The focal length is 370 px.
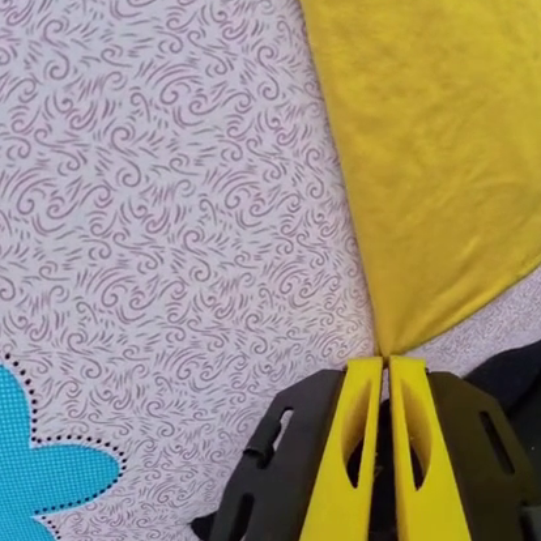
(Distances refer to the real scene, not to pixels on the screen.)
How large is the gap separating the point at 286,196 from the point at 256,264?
2.9 cm

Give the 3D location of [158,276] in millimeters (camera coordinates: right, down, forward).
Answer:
(-41, 1, 136)

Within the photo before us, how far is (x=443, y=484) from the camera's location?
63 mm

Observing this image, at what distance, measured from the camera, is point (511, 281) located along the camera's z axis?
0.200 meters

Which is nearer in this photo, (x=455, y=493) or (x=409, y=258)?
(x=455, y=493)

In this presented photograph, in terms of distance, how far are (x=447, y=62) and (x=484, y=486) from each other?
6.26 inches

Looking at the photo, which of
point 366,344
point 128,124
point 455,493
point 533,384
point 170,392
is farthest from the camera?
point 533,384

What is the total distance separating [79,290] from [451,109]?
162 millimetres

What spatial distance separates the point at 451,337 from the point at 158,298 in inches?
7.11

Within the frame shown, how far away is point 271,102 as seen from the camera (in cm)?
13.3

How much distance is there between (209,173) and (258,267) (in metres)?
0.042

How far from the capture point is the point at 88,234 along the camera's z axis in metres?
0.121

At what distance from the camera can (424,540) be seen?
5.2 centimetres

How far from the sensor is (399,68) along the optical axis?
5.15 inches

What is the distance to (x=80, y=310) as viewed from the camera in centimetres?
12.6

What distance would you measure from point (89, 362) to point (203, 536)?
0.398 feet

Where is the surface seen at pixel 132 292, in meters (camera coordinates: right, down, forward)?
(-0.050, 0.006, 0.133)

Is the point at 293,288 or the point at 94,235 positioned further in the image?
the point at 293,288

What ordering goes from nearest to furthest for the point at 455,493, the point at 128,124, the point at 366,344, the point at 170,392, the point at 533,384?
1. the point at 455,493
2. the point at 128,124
3. the point at 170,392
4. the point at 366,344
5. the point at 533,384

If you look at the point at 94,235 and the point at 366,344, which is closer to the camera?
the point at 94,235

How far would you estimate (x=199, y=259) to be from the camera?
14.1 centimetres

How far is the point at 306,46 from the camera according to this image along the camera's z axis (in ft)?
0.427

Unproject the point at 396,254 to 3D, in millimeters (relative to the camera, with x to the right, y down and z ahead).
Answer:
(55, -9, 159)
